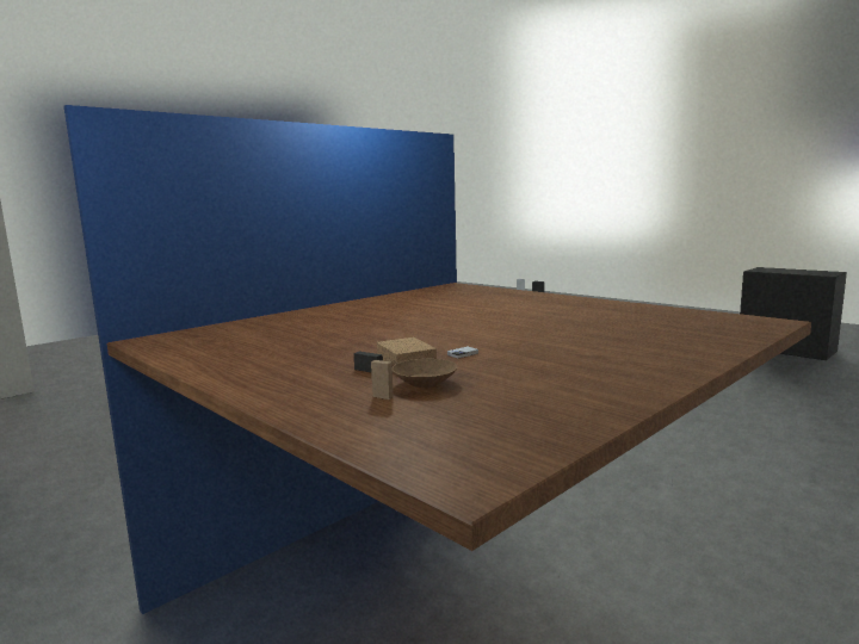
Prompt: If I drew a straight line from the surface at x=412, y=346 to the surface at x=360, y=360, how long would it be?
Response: 99 millimeters

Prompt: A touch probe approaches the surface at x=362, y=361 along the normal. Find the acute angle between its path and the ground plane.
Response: 1°

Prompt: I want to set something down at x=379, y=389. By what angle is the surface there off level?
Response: 90°

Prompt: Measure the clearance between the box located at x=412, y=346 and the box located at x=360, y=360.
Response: 20 millimeters

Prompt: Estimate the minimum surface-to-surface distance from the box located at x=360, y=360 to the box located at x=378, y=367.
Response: 113 millimeters

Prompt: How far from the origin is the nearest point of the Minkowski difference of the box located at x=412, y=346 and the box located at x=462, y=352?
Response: 48 millimeters

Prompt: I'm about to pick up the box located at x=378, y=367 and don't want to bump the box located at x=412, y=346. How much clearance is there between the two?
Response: 123 millimeters

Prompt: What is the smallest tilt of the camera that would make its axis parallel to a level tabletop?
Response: 12°

